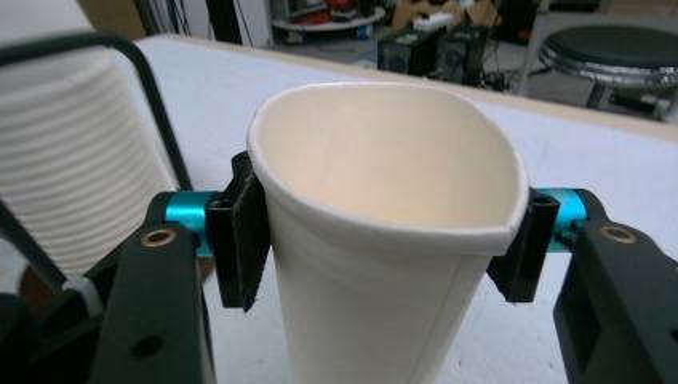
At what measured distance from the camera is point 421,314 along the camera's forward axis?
0.07 meters

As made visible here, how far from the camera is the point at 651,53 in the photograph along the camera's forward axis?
27.64 inches

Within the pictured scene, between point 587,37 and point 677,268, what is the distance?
0.99 meters

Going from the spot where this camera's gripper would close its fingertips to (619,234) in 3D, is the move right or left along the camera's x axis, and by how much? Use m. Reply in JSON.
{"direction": "right", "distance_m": 0.047}

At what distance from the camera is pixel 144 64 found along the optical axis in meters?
0.14

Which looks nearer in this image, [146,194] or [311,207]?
[311,207]

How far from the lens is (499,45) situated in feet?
7.21

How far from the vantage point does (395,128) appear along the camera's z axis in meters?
0.12

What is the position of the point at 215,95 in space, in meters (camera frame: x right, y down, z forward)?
(-0.141, -0.113, 0.399)

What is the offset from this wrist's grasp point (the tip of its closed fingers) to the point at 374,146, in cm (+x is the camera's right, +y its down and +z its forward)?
(0.4, -2.5, 1.0)

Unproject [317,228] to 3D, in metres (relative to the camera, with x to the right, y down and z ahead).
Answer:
(-0.004, 0.007, 0.065)

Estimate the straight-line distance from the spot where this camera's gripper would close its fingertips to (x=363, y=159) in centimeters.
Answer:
2.4

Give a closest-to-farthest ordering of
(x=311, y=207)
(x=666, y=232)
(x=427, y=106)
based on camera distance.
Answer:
(x=311, y=207)
(x=427, y=106)
(x=666, y=232)

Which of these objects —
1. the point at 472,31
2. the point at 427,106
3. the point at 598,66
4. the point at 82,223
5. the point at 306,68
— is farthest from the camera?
the point at 472,31

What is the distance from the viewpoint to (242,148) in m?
0.30

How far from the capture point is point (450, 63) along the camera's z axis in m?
1.56

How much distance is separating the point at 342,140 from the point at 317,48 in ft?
8.60

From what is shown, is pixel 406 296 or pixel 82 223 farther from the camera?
pixel 82 223

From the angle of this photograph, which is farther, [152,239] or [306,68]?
[306,68]

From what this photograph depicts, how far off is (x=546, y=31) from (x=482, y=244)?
5.683ft

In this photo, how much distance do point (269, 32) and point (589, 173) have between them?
252.1 centimetres

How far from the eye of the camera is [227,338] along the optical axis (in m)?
0.17

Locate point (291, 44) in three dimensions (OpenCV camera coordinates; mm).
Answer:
(-351, -1141, 2652)

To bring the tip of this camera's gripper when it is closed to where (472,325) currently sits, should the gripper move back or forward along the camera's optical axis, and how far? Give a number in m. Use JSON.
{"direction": "forward", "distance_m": 0.052}

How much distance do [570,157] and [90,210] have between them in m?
0.31

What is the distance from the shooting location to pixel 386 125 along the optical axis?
0.12m

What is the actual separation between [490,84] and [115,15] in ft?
6.25
